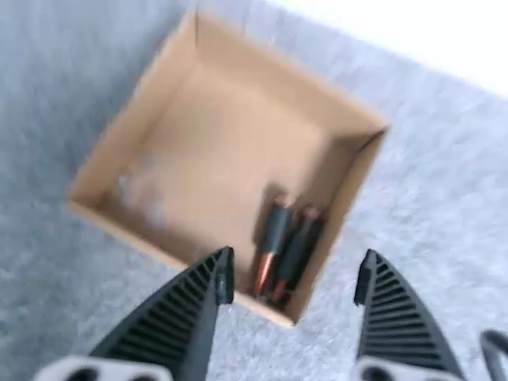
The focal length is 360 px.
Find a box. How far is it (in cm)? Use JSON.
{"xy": [120, 214], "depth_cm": 25.6}
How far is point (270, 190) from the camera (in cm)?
27.6
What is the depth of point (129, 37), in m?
0.29
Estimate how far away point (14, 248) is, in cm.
24.5
